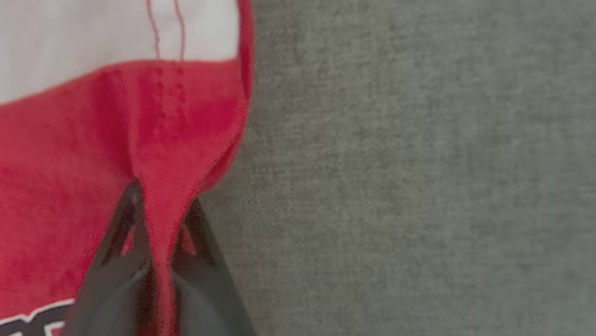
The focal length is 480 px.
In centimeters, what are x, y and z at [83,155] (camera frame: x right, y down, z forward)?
(-4.0, -0.2, 8.4)

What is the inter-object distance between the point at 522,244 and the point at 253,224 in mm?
51

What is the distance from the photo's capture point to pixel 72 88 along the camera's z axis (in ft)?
0.257

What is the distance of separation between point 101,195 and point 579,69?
0.288 ft

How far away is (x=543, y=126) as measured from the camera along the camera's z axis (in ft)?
0.316

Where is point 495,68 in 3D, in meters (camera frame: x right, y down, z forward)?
(0.033, -0.017, 0.092)

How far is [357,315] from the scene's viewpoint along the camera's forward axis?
0.107 meters

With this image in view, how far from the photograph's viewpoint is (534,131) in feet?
0.317

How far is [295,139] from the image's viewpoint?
93 millimetres

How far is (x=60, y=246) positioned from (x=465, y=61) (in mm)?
83

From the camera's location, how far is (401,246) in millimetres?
102

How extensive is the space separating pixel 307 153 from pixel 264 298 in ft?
0.109

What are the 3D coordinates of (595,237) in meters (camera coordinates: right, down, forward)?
(0.054, 0.013, 0.105)

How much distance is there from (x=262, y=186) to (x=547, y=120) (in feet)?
0.168

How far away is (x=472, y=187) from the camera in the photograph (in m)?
0.099

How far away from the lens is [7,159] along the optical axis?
8.2 cm

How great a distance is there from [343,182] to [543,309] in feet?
0.159

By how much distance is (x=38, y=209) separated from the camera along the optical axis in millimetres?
86
